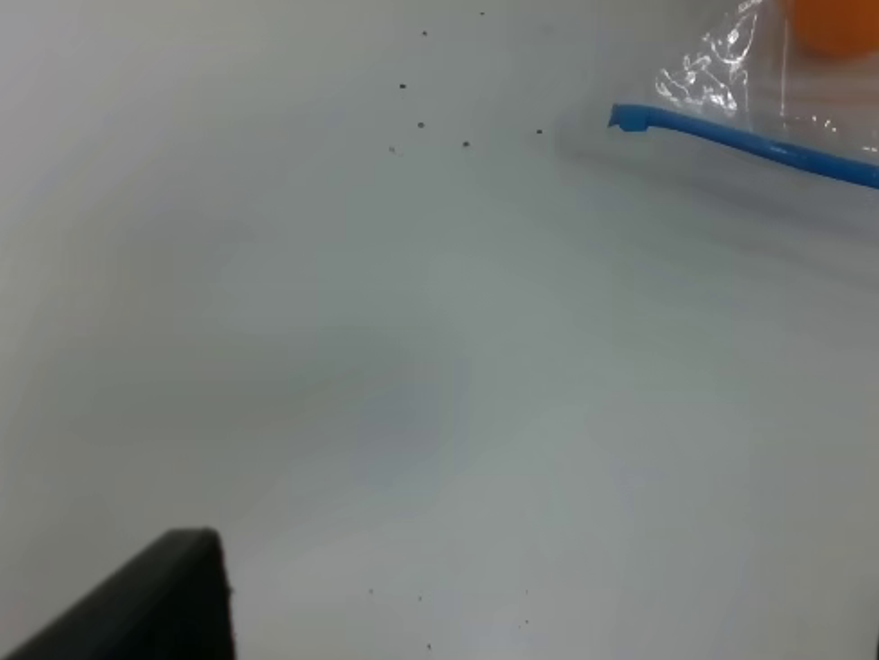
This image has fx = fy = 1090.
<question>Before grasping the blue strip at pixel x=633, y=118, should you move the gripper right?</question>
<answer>yes</answer>
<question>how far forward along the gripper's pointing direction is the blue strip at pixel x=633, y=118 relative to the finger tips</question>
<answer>0.41 m</answer>
